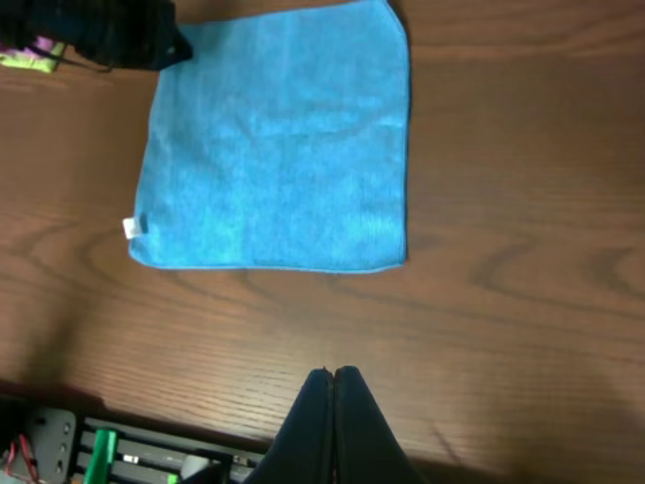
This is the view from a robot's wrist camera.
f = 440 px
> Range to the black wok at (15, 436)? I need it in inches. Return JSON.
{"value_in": null}
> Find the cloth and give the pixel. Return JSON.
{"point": [278, 148]}
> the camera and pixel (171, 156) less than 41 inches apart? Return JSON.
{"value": true}
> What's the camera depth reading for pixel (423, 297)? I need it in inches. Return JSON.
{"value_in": 15.5}
